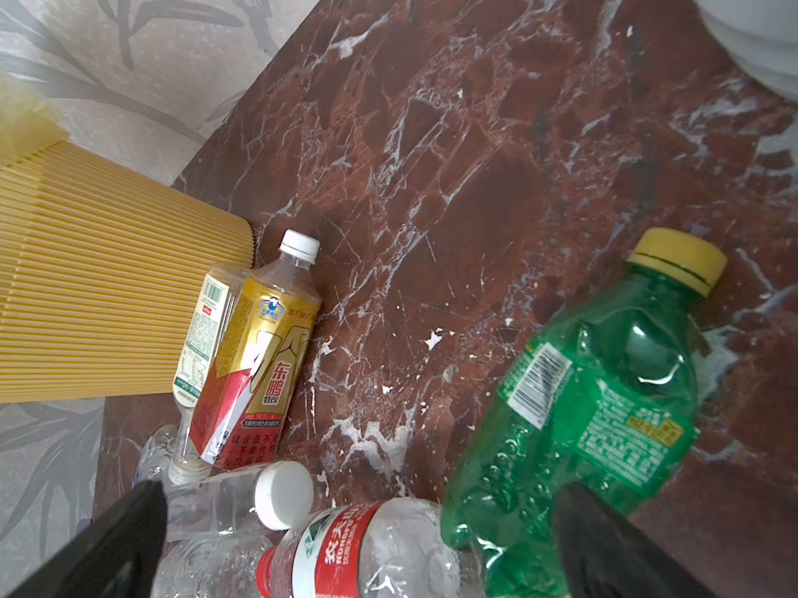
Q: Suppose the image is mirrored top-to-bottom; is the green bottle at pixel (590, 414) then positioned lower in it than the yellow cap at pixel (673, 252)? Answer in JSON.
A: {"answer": "no"}
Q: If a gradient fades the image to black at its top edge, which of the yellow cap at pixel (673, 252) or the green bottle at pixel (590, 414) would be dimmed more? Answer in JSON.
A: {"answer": "the yellow cap"}
